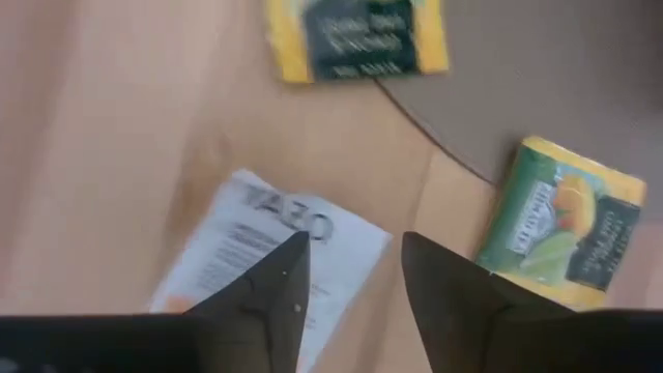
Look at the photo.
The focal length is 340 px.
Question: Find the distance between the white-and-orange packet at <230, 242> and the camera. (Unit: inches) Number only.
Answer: 4.9

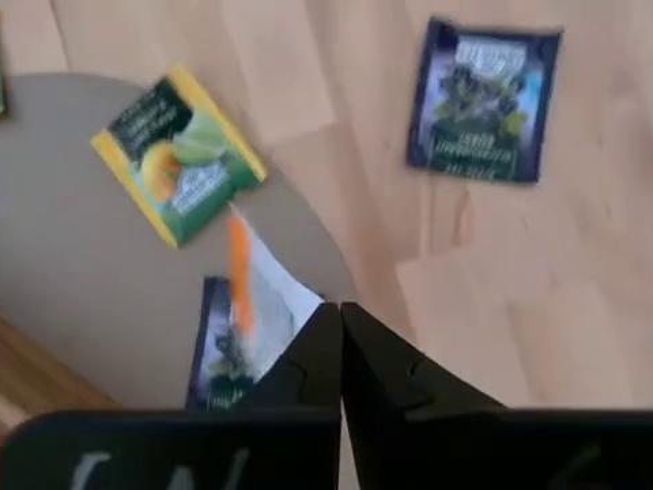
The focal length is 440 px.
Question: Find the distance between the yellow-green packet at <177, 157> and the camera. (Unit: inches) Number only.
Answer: 8.8

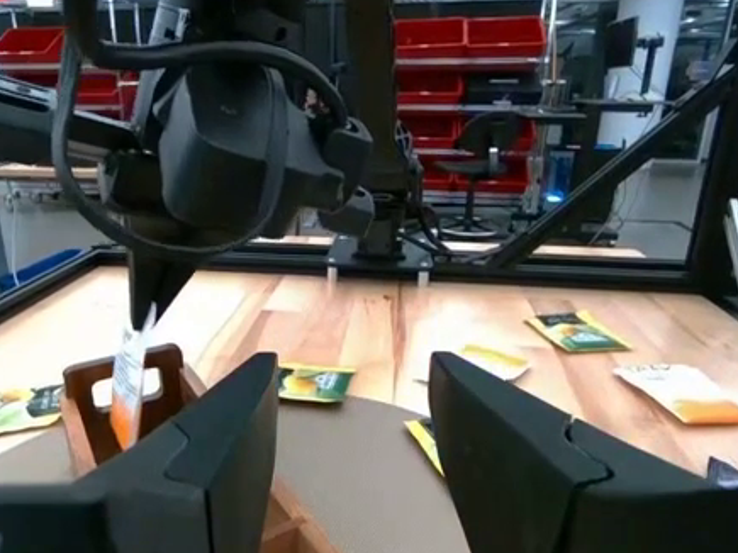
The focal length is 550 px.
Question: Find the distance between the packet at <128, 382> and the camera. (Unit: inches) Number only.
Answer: 10.4

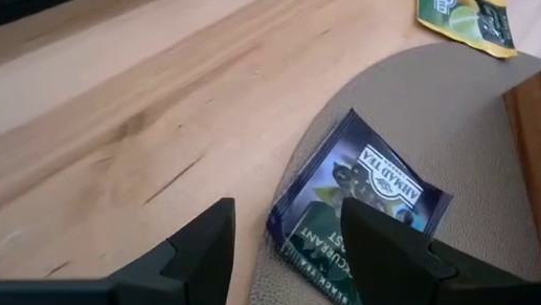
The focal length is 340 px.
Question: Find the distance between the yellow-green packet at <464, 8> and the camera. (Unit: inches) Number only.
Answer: 9.3

